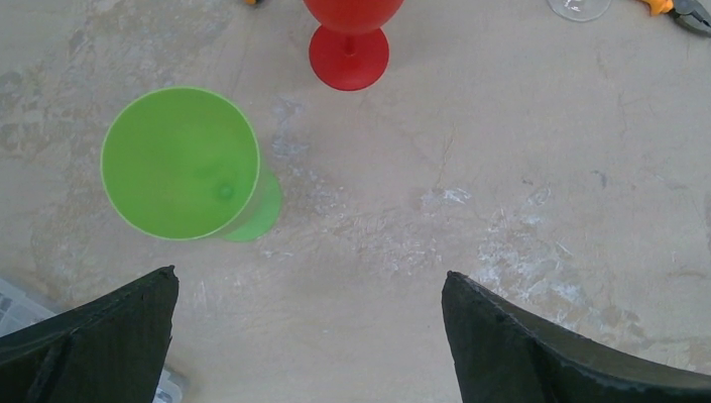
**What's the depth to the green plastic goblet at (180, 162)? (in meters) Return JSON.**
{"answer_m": 0.283}

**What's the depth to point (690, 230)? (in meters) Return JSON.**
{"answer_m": 0.409}

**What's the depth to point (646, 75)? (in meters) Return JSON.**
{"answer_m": 0.425}

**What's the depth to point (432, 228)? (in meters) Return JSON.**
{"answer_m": 0.394}

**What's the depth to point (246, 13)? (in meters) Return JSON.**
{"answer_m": 0.407}

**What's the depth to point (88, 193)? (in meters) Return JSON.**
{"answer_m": 0.377}

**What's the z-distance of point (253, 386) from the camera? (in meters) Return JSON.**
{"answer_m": 0.367}

